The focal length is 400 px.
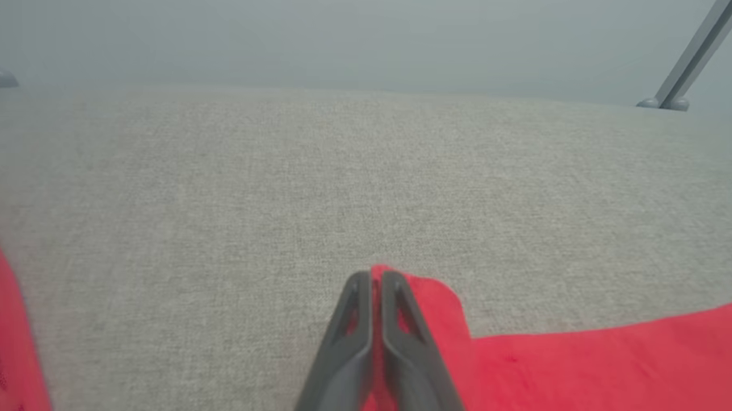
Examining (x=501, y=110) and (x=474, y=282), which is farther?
(x=501, y=110)

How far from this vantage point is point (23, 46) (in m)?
0.437

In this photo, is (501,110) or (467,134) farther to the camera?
(501,110)

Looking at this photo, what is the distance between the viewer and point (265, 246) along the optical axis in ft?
0.515

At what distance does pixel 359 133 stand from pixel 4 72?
0.476 meters

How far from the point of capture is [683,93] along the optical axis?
63.4 cm

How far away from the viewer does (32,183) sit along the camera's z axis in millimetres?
176

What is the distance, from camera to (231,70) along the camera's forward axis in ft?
1.637

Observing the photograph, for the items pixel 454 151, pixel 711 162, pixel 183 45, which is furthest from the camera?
pixel 183 45

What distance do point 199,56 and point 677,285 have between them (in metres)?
0.501

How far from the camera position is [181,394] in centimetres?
11.4

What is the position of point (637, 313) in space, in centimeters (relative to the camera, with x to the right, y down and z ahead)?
(10.4, 4.2, 14.6)

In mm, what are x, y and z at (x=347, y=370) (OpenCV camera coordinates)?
(-3, 30, 70)

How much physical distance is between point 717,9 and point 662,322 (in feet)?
2.146

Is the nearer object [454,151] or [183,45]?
[454,151]

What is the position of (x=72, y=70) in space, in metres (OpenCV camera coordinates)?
(-0.332, -0.153, 0.463)

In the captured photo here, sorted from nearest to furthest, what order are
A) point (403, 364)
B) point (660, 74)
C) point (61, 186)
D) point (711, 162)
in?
point (403, 364), point (61, 186), point (711, 162), point (660, 74)

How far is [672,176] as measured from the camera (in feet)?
0.745

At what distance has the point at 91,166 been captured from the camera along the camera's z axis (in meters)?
0.187

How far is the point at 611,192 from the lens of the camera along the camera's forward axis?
0.671 feet

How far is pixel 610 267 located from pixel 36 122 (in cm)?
28.9

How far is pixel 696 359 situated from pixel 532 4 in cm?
49.8

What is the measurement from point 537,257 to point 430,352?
10.6 centimetres
